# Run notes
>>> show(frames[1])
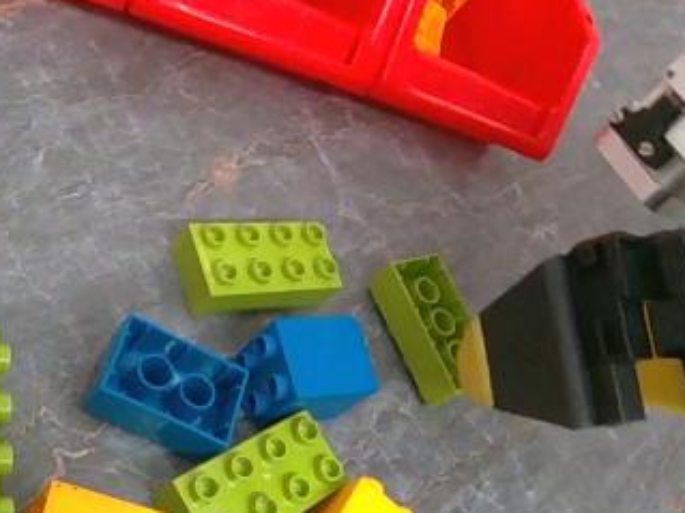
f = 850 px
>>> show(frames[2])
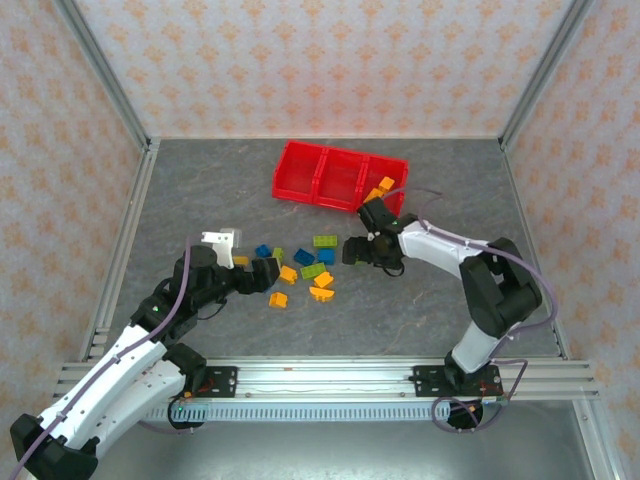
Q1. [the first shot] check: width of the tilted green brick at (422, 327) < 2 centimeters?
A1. No.

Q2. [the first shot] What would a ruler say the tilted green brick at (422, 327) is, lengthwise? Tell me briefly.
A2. around 6.5 centimeters

